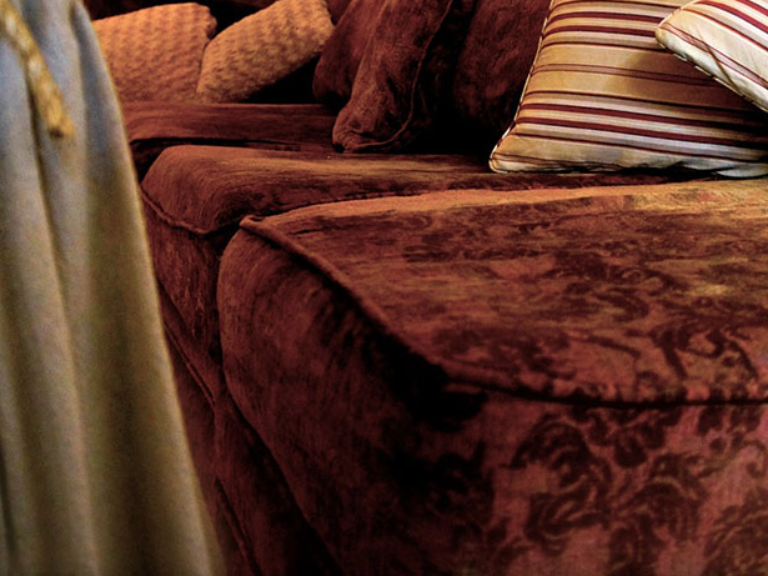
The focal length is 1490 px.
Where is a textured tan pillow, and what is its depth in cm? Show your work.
Pixel: (265, 46)
Endpoints: (196, 94), (326, 5)
Apparent span = √((326 − 196)² + (94 − 5)²) = 158 px
Actual span ≈ 35.1 cm
Depth = focal length × actual span ÷ apparent span = 1490 × 35.1 ÷ 158 = 331.0 cm
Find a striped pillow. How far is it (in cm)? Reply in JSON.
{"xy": [620, 48], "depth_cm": 212.1}
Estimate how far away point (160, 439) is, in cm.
159.3
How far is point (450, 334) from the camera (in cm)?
158.6
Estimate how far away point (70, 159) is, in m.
1.580
